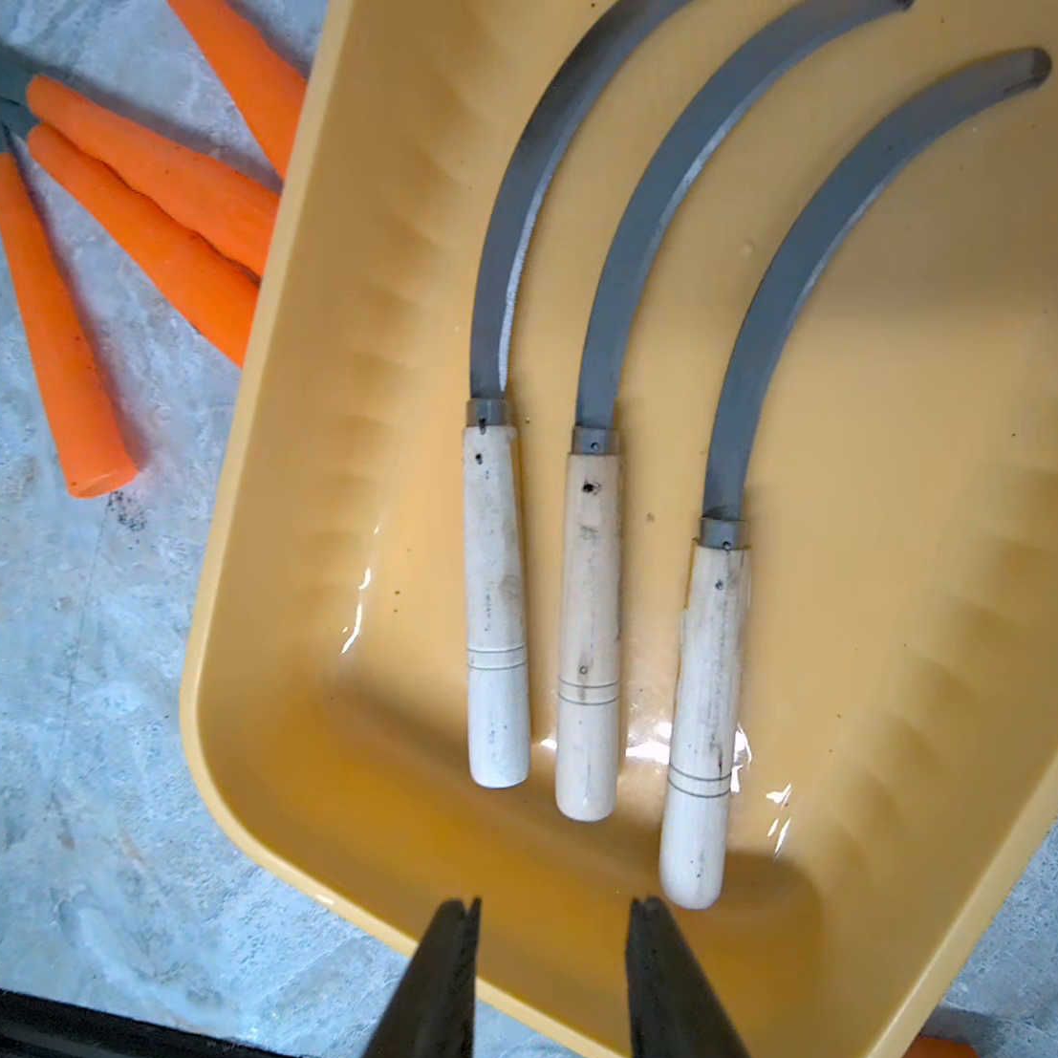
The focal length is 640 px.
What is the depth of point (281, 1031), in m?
0.332
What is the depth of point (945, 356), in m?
0.212
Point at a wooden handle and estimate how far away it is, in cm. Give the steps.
Pixel: (703, 738)
Opposite edges: (687, 907), (722, 550)
Size in pixels = √((722 - 687)² + (907 - 550)²) = 359 px
Real size ≈ 12.7 cm
Depth = focal length × real size / size in pixels = 640 × 12.7 / 359 = 22.6 cm
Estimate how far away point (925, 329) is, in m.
0.212
